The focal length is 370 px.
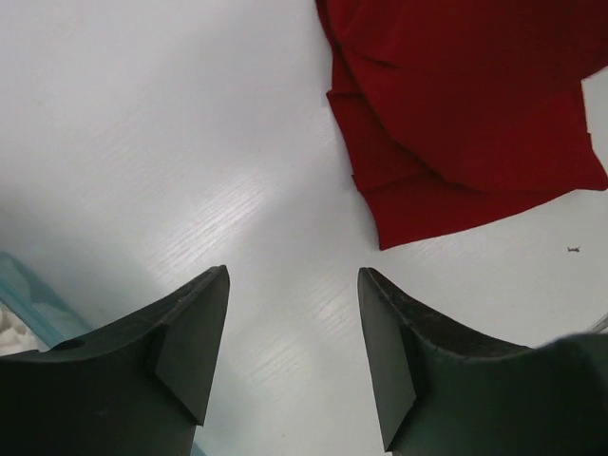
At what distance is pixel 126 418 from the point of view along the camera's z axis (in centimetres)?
6.7

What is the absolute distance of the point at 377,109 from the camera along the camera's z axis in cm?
27.5

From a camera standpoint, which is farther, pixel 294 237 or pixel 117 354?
pixel 294 237

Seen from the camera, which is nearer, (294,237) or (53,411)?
(53,411)

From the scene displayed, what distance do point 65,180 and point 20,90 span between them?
8.1 centimetres

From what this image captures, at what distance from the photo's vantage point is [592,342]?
1.34 inches

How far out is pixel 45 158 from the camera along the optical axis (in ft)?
1.002

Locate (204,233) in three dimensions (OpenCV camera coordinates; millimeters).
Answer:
(-87, 0, 318)

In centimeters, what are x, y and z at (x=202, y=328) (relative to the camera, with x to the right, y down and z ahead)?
(-3.2, 2.9, 11.3)

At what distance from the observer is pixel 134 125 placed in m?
0.310

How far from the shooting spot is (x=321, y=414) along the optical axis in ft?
1.089

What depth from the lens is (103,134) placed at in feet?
1.011

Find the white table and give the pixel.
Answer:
[142, 142]

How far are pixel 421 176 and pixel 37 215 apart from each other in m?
0.323

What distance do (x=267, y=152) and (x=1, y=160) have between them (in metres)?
0.218

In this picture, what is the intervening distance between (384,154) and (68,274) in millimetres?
283

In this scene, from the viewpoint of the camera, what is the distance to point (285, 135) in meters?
0.319
